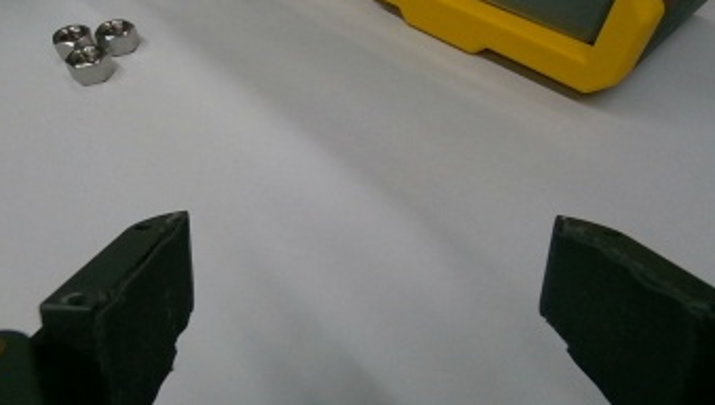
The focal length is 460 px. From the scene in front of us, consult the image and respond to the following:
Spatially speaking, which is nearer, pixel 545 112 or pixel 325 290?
pixel 325 290

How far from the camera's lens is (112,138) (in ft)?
0.723

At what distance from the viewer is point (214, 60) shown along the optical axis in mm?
264

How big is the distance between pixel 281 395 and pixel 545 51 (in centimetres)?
20.9

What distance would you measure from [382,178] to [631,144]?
121mm

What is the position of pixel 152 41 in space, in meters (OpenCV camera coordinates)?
(-0.128, -0.101, 0.277)

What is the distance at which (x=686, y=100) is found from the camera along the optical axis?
0.819ft

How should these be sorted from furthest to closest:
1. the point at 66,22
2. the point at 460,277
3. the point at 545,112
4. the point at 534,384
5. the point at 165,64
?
the point at 66,22
the point at 165,64
the point at 545,112
the point at 460,277
the point at 534,384

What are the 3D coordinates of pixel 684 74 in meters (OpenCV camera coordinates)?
(0.178, -0.070, 0.264)

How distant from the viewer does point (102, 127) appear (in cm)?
22.5

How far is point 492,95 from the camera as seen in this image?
247 mm

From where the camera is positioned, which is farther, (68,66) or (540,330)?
(68,66)

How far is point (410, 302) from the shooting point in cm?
16.8

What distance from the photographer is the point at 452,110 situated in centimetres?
23.8

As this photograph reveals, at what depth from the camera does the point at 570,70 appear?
9.43 inches

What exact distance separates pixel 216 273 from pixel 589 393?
5.25 inches

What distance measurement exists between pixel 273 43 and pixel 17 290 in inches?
7.45
